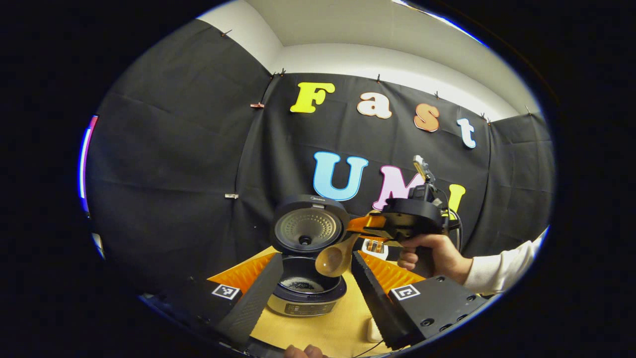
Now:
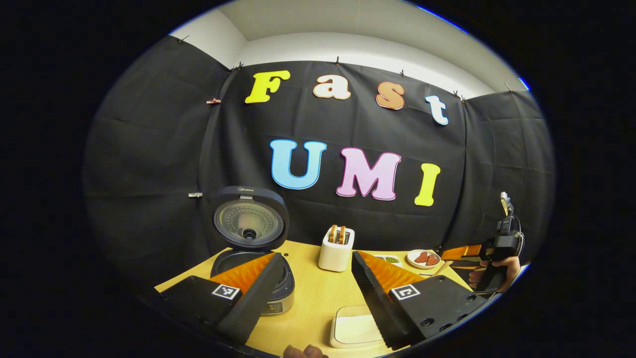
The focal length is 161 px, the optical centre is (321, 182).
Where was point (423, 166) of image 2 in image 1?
[451, 186]
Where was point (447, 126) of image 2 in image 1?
[474, 149]
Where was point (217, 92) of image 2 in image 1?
[261, 96]
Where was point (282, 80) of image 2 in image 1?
[327, 93]
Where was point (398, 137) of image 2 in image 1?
[431, 158]
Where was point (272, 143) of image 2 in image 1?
[316, 154]
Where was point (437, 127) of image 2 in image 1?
[465, 149]
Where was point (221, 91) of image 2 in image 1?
[265, 95]
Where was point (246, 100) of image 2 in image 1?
[292, 109]
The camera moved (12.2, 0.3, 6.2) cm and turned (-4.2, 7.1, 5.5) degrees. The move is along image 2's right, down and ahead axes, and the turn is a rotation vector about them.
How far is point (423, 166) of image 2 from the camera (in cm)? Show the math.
In image 1: (451, 186)
Lens distortion: too large to triangulate
Depth by eye ≈ 85.2 cm
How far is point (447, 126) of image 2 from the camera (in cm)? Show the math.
In image 1: (474, 149)
Lens distortion: too large to triangulate
Depth by eye ≈ 80.8 cm
